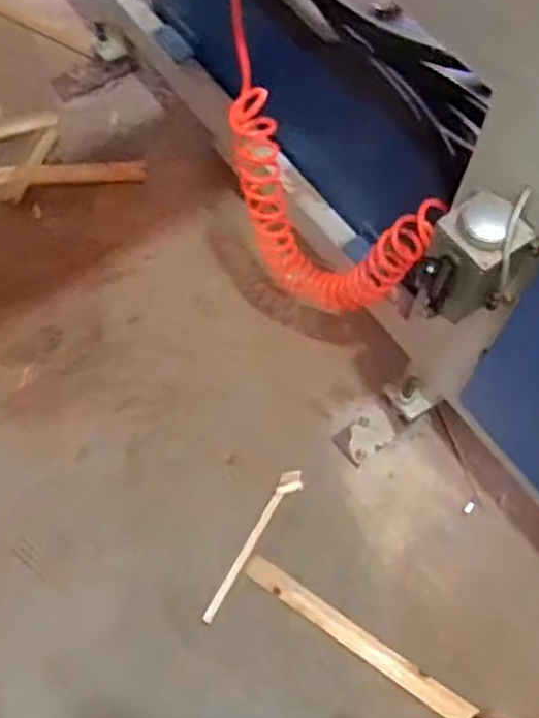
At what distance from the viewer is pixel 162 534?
4.156 ft

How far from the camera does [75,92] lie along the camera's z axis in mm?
1707

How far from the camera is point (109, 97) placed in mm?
1706

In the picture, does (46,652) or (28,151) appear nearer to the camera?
(46,652)

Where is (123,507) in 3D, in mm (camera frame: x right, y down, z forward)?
(-258, 263, 1292)

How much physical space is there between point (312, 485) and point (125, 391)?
1.307ft

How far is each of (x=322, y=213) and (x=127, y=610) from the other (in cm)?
76.3

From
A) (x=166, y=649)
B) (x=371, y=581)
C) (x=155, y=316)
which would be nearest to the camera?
(x=166, y=649)

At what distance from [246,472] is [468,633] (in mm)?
465

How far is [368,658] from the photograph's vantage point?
1152 mm

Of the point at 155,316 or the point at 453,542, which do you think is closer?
the point at 453,542

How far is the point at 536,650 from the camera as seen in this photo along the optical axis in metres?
1.21

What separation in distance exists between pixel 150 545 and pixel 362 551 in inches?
14.87

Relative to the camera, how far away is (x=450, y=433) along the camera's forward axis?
136.9 centimetres

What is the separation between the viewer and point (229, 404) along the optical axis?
1.38 meters

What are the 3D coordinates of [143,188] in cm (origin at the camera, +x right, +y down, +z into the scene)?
(-28.6, -38.4, 167.4)

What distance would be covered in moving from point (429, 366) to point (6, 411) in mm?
790

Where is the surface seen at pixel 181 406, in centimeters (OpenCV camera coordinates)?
(-16.7, 9.0, 138.6)

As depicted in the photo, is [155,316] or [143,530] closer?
[143,530]

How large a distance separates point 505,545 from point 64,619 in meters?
0.76

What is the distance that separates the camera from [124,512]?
1.29m

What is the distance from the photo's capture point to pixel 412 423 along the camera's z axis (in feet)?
4.55

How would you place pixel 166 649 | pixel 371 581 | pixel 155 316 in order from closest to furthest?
pixel 166 649 → pixel 371 581 → pixel 155 316
